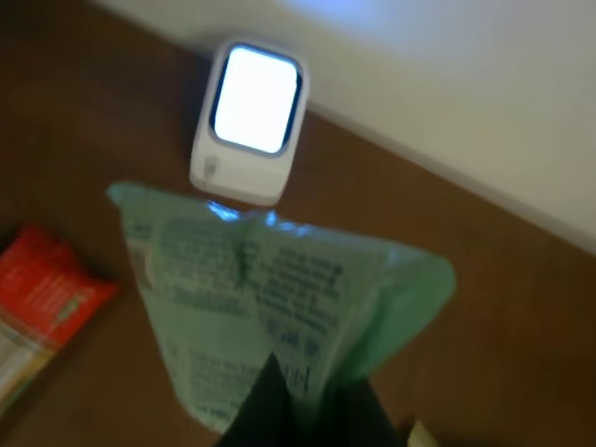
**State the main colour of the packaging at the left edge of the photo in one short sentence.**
The packaging at the left edge is mainly red.

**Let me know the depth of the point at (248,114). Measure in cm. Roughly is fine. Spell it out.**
Thirty-seven centimetres

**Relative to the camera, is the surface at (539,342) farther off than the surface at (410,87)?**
Yes

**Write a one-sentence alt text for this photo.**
A blurry view of a crinkled packet held above a dark surface, near a small device with a lit screen.

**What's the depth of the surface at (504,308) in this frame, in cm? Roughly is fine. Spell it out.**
Forty-six centimetres

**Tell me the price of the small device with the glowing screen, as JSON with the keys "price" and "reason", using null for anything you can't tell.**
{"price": null, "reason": "The photo shows no price for the device, so I can't tell."}

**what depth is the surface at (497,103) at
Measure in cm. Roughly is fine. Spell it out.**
Thirty-seven centimetres

